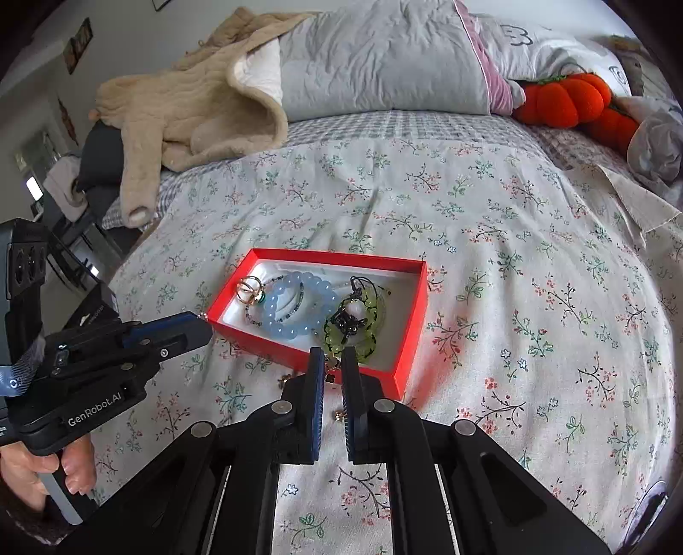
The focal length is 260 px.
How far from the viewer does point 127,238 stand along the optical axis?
0.690 meters

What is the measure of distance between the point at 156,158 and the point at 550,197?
3.753 feet

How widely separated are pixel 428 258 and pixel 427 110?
56.0 cm

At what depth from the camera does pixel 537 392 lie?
150 mm

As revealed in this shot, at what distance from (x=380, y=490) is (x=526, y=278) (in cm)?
23.2

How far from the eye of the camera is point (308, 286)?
23.4 cm

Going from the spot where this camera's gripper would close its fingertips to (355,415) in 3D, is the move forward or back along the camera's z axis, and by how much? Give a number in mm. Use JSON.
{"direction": "back", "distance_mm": 56}

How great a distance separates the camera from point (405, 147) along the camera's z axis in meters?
0.387

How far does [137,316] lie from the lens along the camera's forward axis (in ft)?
1.087

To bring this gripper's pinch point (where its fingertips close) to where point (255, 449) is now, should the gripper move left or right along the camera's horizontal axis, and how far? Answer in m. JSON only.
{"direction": "left", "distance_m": 0.022}

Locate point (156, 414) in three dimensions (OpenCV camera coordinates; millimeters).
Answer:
(-197, 140, 218)

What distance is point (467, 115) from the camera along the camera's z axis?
0.502 meters

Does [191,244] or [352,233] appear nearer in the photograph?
[352,233]

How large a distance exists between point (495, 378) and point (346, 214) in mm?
285

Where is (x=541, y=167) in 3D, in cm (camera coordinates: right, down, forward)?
(34.0, -19.9, 29.5)

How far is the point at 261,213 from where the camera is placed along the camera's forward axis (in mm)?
434

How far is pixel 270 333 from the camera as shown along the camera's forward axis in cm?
20.7

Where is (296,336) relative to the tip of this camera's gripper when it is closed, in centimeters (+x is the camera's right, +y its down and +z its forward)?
(-3.1, 0.2, 7.8)

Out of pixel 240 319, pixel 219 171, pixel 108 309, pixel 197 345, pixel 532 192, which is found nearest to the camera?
pixel 197 345

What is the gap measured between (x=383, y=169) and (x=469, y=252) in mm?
218

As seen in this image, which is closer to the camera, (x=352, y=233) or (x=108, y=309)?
(x=352, y=233)

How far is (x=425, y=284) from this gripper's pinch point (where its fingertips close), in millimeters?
102

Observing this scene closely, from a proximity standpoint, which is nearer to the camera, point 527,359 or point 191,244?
point 527,359

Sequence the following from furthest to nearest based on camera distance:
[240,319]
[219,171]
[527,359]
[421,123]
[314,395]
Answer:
[219,171] > [421,123] > [240,319] > [527,359] > [314,395]

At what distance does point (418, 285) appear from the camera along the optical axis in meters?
0.192

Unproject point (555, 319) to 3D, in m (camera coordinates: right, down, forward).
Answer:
(0.207, 0.028, 0.179)

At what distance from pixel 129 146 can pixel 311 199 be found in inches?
34.49
